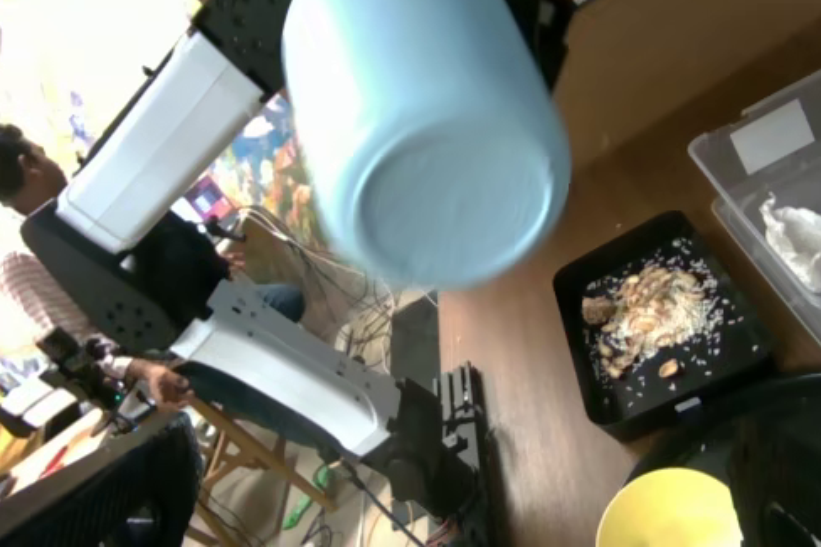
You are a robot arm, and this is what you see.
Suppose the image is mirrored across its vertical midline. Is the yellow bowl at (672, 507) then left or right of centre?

left

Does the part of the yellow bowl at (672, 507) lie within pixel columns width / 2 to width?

yes

